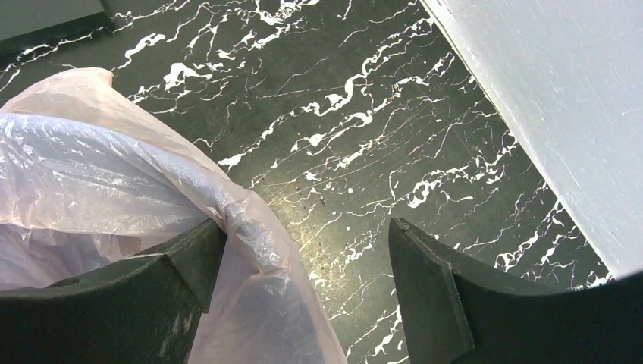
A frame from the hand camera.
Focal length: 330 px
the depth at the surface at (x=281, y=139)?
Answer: 421 millimetres
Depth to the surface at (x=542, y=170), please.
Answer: 489 millimetres
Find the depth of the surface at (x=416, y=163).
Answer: 454 millimetres
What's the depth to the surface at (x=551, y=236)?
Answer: 485 millimetres
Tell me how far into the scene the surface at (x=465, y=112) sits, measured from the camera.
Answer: 476 millimetres
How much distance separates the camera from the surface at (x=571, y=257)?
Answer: 488 millimetres
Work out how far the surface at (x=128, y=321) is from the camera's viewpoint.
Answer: 74 millimetres
